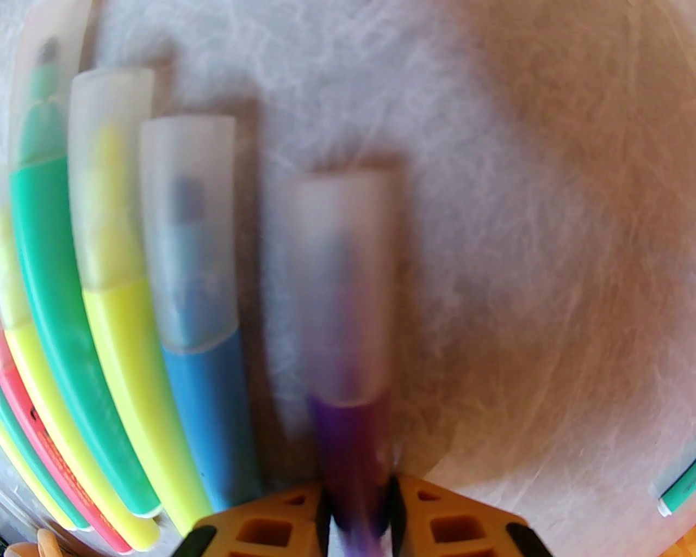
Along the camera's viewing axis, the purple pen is 2 inches out.
